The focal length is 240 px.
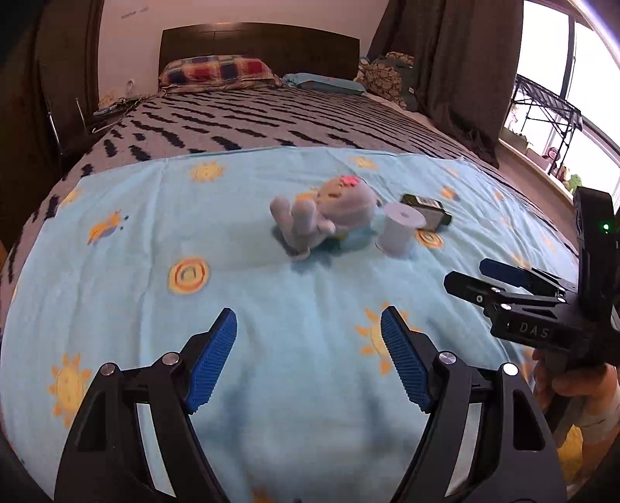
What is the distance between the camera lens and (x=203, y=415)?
118mm

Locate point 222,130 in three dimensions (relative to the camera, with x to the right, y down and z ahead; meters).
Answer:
(-0.219, -0.296, 0.514)

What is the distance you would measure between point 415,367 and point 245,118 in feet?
2.410

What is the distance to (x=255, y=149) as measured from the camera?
417 millimetres

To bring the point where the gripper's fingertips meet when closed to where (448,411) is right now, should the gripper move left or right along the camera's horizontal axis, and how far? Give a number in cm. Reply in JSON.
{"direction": "right", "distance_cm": 3.9}

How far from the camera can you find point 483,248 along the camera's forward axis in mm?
284

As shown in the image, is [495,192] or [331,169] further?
[495,192]

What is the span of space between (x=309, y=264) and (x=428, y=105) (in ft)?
4.810

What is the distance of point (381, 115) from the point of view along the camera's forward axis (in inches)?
38.65

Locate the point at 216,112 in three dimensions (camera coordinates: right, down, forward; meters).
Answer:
(-0.329, -0.479, 0.685)

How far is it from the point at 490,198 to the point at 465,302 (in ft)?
1.413

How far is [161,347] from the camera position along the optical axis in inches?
5.71

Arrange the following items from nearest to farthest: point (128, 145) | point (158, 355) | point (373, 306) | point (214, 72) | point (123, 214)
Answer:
1. point (158, 355)
2. point (373, 306)
3. point (123, 214)
4. point (128, 145)
5. point (214, 72)

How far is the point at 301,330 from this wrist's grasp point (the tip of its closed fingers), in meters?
0.056

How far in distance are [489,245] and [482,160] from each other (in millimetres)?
1010

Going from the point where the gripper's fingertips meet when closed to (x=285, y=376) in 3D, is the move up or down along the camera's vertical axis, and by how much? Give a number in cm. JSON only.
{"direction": "down", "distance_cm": 5.4}

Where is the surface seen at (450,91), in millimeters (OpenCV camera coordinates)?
(798, -901, 964)

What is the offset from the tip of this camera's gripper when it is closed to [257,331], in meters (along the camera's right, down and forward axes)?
(-0.040, 0.028, 0.041)

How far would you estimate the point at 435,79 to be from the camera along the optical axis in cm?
99.6

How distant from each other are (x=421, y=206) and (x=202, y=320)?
0.273 m

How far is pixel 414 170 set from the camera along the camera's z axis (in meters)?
0.460

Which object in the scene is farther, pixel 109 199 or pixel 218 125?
pixel 218 125

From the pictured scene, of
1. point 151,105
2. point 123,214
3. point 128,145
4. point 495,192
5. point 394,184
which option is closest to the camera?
point 123,214

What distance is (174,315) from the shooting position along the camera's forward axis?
0.167 m

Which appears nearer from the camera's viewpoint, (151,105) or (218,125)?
(218,125)

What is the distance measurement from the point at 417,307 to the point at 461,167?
0.606 metres

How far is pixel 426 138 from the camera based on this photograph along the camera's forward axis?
2.604 ft
